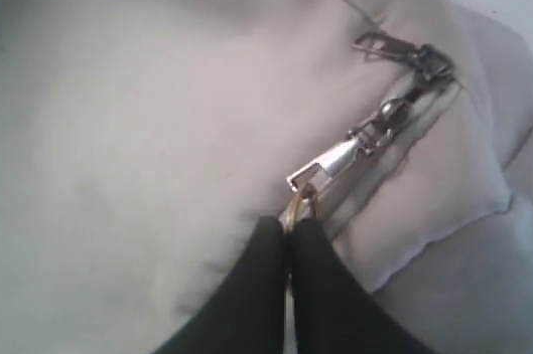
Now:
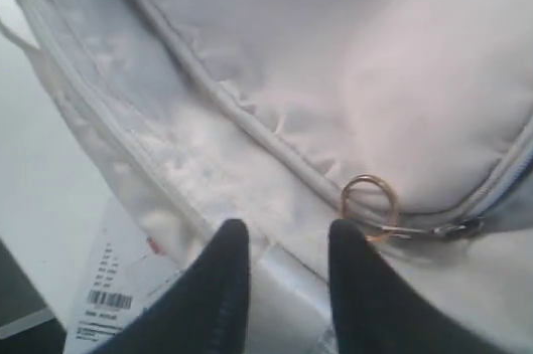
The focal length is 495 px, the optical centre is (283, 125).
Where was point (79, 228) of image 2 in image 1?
out of view
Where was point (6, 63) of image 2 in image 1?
out of view
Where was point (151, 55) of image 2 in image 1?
out of view
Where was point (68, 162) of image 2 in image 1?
out of view
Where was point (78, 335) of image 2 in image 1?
out of view
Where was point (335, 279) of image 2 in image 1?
on the gripper
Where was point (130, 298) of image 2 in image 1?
out of view
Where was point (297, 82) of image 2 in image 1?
out of view
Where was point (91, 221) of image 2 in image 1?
out of view
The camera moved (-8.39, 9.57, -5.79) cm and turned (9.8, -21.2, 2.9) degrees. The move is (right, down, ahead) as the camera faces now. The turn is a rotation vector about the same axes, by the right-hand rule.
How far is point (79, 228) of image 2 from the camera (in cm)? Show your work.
Match in image 1: out of view, so can't triangulate
Estimated depth ≈ 36.1 cm
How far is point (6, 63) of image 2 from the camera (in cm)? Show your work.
Match in image 1: out of view, so can't triangulate
Estimated depth ≈ 42.9 cm
